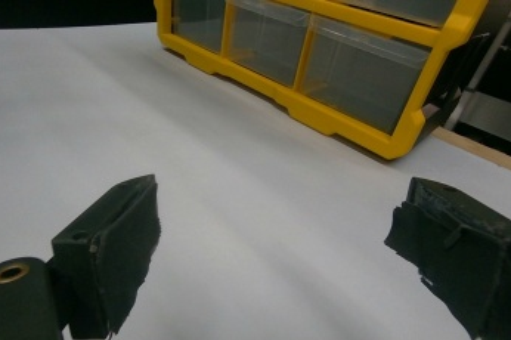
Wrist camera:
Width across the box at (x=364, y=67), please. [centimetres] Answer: 10.6 cm.
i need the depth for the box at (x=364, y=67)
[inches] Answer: 11.8 in.
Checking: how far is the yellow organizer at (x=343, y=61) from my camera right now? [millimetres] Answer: 311 mm.
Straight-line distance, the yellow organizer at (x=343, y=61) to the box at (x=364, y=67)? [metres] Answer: 0.022 m.
